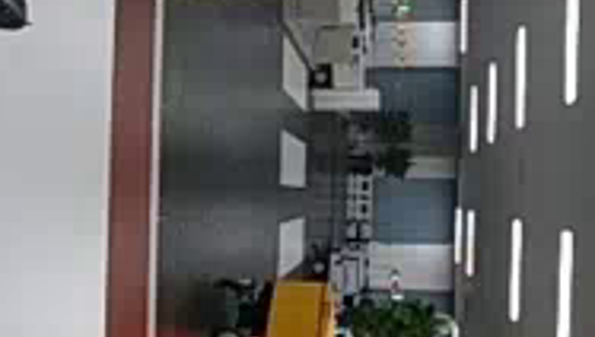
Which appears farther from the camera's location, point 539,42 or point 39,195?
point 539,42

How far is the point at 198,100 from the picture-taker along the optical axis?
13.454ft

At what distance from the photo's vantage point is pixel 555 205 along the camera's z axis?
6862mm

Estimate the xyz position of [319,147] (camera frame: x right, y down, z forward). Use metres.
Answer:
(0.305, -0.281, 9.651)

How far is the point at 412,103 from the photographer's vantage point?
11.58 meters

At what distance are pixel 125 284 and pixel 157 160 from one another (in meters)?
0.67

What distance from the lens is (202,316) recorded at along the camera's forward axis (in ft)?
13.99

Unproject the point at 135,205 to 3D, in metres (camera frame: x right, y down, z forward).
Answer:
(-0.742, 0.169, 3.154)

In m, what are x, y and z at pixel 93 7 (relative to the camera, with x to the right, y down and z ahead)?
(-0.165, -0.130, 0.565)

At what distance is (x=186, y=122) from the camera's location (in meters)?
3.88

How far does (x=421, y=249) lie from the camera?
11.48 meters

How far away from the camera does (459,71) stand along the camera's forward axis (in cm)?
1152.3

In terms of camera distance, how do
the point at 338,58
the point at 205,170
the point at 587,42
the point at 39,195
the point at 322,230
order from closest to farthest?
the point at 39,195
the point at 205,170
the point at 587,42
the point at 338,58
the point at 322,230

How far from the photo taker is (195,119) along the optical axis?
406.0cm

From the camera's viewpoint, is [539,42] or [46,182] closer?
[46,182]

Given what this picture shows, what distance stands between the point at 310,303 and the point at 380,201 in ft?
24.50

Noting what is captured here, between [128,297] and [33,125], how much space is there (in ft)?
9.07

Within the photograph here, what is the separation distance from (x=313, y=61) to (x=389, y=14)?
356.5cm

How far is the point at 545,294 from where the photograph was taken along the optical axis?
7186 mm

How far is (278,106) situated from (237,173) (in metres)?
1.81

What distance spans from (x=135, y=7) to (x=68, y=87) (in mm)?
2635

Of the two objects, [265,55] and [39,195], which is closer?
[39,195]

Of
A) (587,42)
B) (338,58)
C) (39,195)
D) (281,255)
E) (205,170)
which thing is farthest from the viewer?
(338,58)
